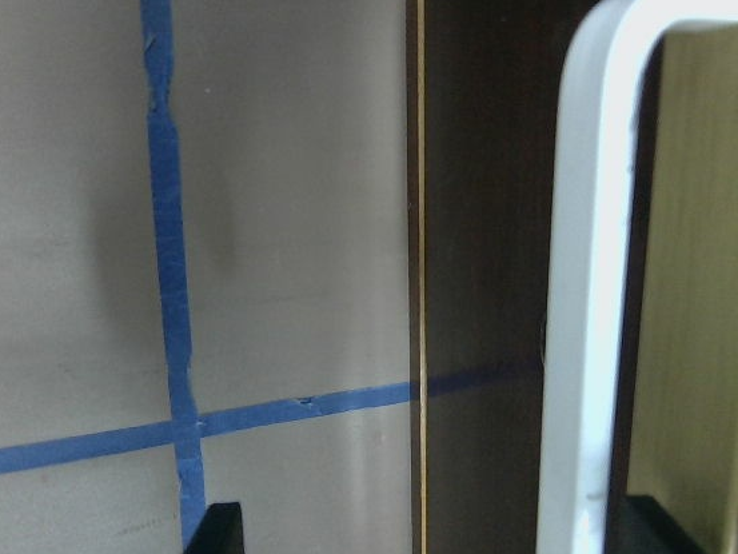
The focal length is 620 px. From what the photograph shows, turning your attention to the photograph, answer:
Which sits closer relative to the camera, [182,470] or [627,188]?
[627,188]

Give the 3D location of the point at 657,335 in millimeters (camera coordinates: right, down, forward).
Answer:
(63, 13, 133)

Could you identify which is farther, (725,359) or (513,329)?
(513,329)

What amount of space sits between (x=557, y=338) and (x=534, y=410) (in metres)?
0.052

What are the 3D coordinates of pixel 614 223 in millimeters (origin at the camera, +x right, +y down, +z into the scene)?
(50, -11, 126)

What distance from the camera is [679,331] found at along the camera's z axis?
128mm

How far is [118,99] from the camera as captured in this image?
8.63 inches

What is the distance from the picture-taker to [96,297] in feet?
0.754

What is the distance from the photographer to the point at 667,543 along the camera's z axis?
0.391ft

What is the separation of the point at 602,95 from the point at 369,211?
152mm

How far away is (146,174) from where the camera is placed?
0.746ft

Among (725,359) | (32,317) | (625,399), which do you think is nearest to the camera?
(725,359)

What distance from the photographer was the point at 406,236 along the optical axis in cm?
26.9

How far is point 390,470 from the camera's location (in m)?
0.291

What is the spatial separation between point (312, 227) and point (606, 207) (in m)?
0.148

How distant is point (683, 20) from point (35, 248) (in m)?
0.209

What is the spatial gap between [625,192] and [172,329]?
0.584 ft

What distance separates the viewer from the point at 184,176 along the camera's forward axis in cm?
23.2

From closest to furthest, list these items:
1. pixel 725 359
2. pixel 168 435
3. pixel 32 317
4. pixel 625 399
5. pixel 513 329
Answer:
pixel 725 359 → pixel 625 399 → pixel 513 329 → pixel 32 317 → pixel 168 435

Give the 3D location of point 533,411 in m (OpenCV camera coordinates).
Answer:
(0.050, 0.041, 0.187)

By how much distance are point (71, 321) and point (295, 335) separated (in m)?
0.085

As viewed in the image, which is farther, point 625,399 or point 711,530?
point 625,399

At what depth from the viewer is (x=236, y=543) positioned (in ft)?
0.457
